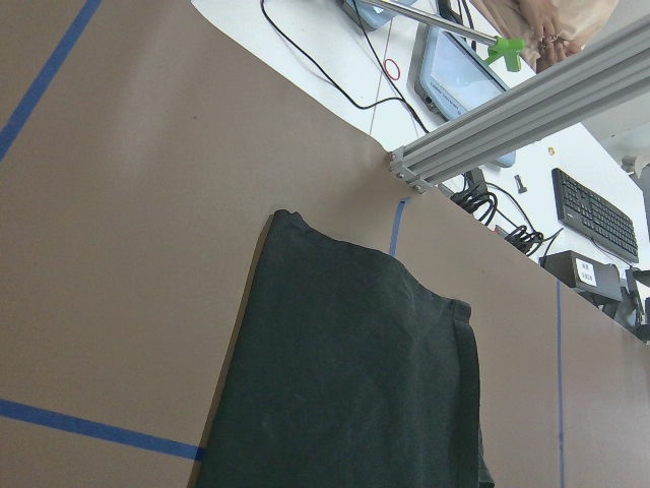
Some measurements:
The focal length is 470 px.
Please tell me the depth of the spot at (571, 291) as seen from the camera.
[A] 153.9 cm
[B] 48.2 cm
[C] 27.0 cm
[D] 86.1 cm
D

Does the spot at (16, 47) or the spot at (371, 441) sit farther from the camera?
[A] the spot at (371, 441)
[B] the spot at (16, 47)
A

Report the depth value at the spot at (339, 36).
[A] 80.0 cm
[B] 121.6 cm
A

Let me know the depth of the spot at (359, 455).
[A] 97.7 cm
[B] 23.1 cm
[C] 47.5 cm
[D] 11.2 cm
C

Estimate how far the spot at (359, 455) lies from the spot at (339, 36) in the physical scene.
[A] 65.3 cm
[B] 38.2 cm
A

